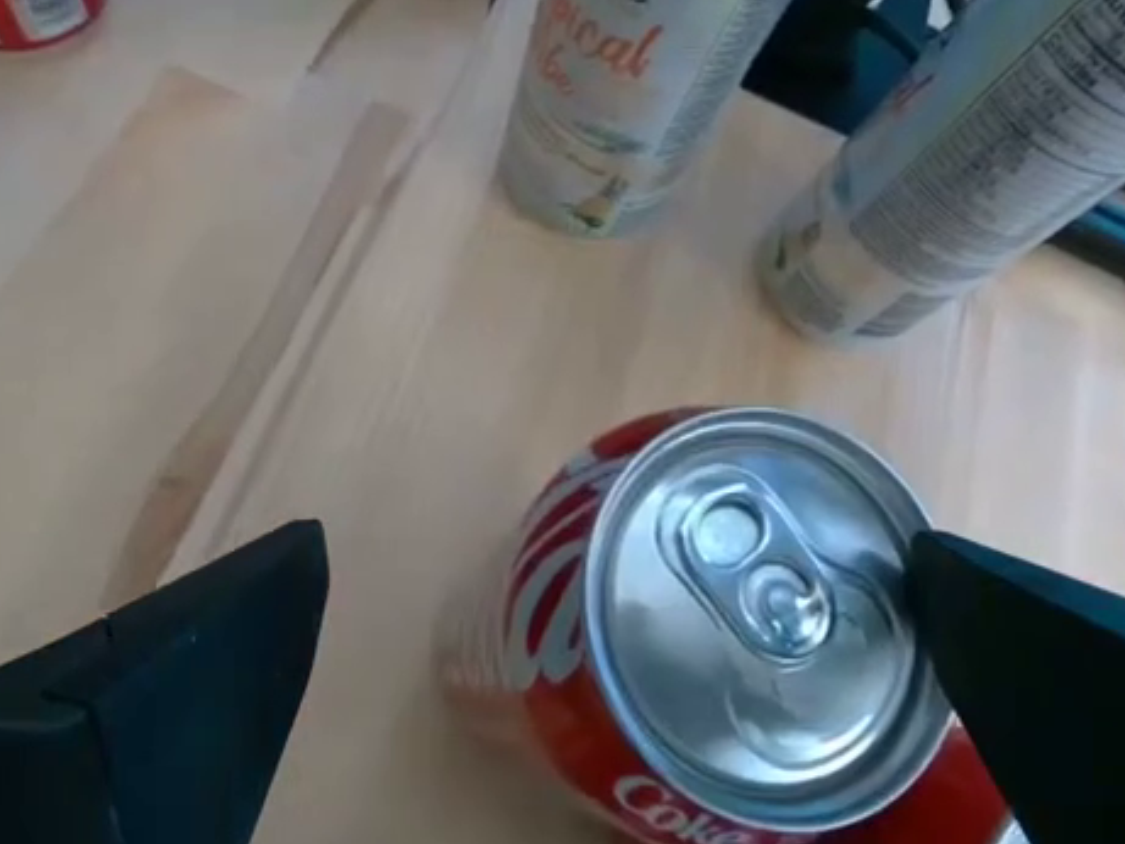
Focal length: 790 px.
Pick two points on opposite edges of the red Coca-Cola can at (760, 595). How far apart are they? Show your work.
Actual size ≈ 6.4 cm
Edges: (588, 805), (875, 457)
Apparent size = √((875 - 588)² + (805 - 457)²) = 451 px
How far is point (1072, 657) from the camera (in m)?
0.079
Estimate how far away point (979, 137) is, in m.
0.179
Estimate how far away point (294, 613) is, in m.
0.093
